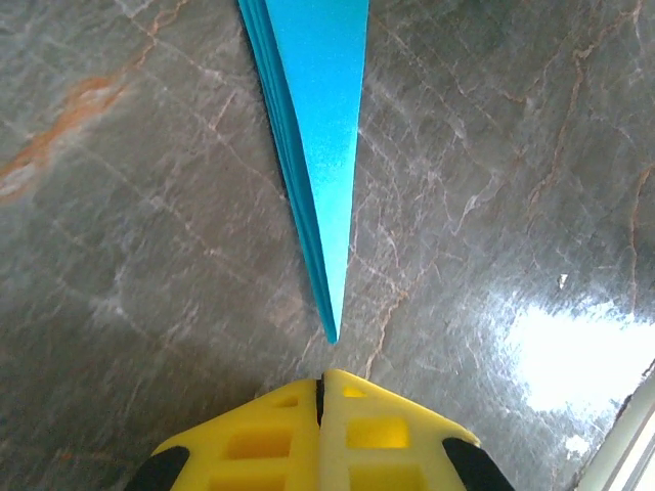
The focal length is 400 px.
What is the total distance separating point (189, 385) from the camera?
0.083 m

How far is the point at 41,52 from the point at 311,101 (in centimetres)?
5.0

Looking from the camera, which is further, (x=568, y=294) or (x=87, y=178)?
(x=568, y=294)

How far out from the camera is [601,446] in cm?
16.8

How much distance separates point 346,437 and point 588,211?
0.464ft

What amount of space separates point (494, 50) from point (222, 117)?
9.2 cm

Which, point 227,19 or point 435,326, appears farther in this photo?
point 435,326

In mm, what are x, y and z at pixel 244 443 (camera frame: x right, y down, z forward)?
(-14, 35, 71)

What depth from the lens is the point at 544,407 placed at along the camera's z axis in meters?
0.146

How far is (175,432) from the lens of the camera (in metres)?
0.082

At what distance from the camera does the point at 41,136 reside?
6.8 cm

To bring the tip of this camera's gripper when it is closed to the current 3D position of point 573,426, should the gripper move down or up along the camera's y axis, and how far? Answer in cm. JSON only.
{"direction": "down", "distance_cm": 3.6}

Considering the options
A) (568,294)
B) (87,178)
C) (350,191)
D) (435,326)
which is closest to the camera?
(87,178)

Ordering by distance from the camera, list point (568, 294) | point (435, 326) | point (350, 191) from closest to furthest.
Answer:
point (350, 191) → point (435, 326) → point (568, 294)

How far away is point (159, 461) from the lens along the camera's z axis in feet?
0.193

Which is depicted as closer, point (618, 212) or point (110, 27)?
point (110, 27)

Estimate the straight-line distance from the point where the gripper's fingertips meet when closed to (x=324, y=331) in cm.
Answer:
1.5

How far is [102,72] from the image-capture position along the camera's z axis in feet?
0.238

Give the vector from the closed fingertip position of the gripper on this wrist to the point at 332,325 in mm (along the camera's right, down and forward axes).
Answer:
(1, -16, 2)

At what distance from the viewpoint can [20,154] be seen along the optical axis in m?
0.067

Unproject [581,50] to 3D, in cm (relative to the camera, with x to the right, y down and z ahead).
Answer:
(9.6, -7.3, 14.8)

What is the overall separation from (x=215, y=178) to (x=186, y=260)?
0.018m

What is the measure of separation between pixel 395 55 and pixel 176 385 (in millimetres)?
95

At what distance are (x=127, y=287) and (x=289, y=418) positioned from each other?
39mm

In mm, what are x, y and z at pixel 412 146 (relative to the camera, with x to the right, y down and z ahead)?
(25, -27, 109)

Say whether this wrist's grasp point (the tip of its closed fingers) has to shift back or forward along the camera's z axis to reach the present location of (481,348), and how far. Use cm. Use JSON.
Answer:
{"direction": "forward", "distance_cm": 3.4}

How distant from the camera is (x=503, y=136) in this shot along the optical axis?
0.419 feet
